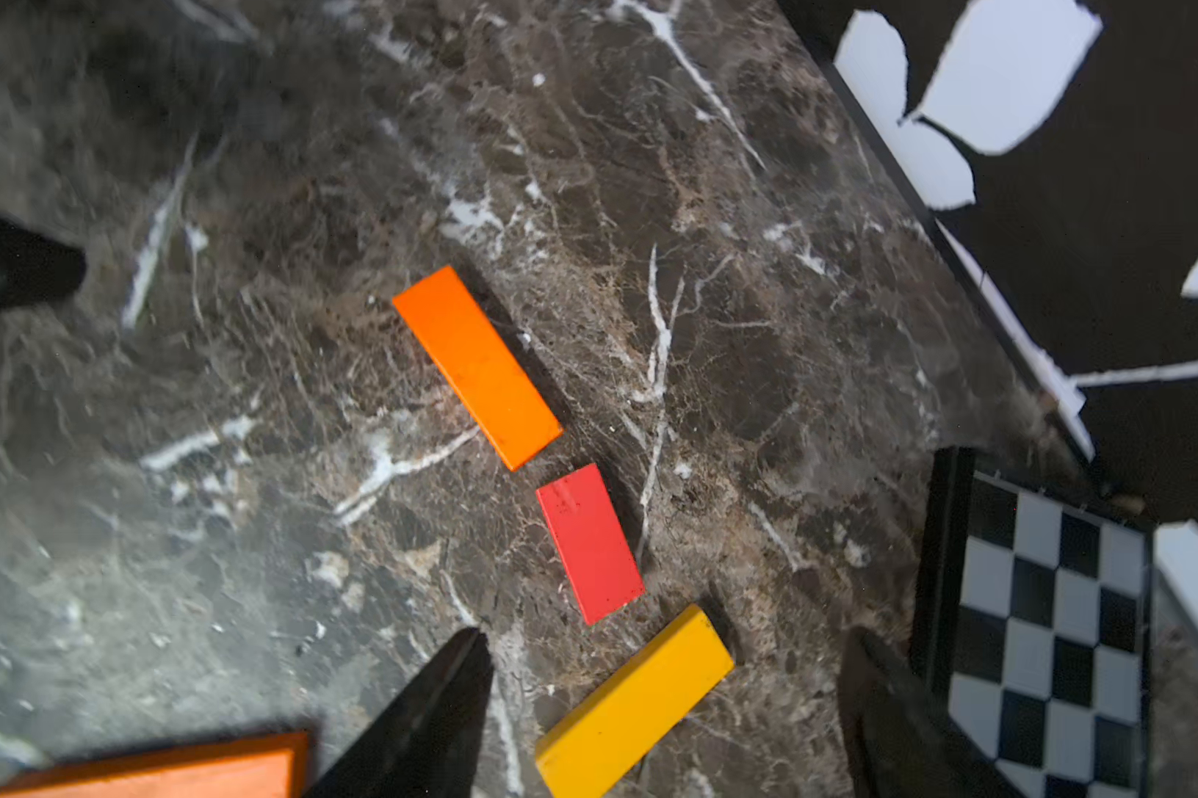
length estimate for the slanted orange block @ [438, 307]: 3.5 in.
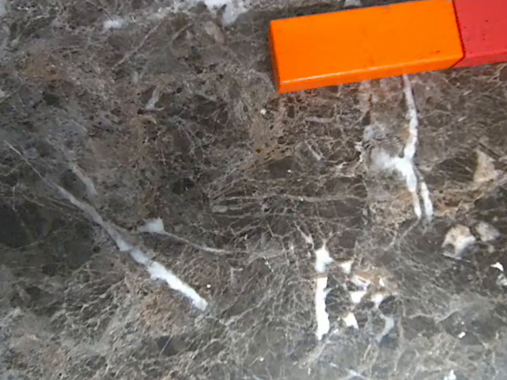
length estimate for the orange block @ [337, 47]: 3.5 in.
